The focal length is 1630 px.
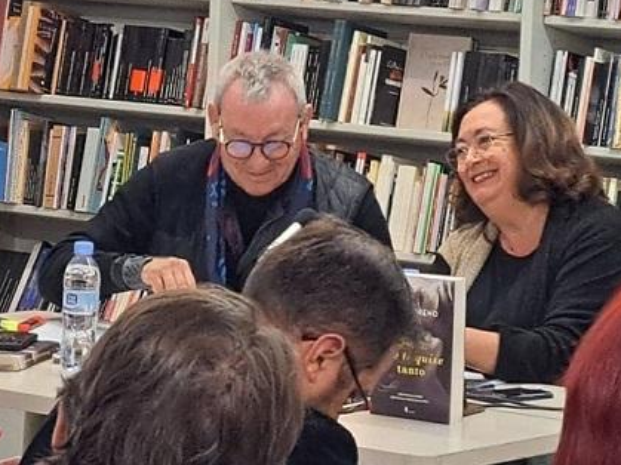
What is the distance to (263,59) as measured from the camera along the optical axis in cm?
347

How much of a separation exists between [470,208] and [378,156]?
4.33 ft

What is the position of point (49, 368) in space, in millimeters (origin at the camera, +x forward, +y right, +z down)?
(3091, -489, 254)

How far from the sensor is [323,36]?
4963mm

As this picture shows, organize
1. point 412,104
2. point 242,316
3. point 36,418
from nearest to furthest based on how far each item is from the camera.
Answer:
point 242,316 < point 36,418 < point 412,104

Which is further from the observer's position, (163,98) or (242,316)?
(163,98)

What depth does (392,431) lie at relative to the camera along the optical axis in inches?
105

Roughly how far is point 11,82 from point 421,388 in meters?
2.88

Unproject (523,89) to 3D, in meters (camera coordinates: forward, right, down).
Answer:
(3.47, 0.46, -0.31)

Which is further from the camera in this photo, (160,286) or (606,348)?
(160,286)

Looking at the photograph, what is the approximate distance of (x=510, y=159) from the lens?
133 inches

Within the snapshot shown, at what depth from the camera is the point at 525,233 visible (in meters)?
3.39

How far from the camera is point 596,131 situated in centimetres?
430

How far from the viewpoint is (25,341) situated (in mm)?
3136

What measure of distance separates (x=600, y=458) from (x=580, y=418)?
0.05 metres

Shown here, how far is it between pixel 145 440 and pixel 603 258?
2.02 m

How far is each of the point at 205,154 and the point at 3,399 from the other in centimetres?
93

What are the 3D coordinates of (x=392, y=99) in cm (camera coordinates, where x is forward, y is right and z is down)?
(467, 23, -38)

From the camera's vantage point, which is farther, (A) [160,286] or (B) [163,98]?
(B) [163,98]

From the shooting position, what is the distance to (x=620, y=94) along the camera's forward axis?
4.28 metres

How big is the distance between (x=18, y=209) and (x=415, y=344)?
2793mm

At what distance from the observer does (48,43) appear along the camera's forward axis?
5271mm

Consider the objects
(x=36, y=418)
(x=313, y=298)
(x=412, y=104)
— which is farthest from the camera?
(x=412, y=104)
